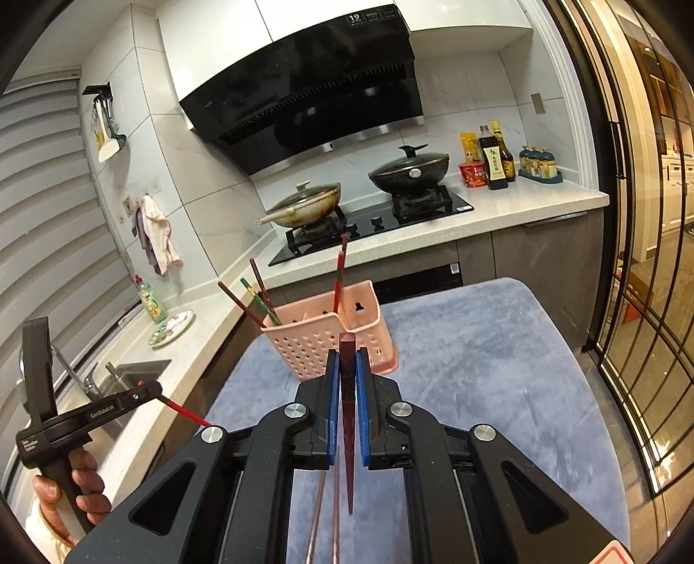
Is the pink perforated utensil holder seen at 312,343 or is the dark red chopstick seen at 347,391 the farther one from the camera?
the pink perforated utensil holder
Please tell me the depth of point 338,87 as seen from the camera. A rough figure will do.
about 837 millimeters
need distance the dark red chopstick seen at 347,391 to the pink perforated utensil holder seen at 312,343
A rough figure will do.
about 296 millimeters
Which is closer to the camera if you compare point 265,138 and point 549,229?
point 549,229
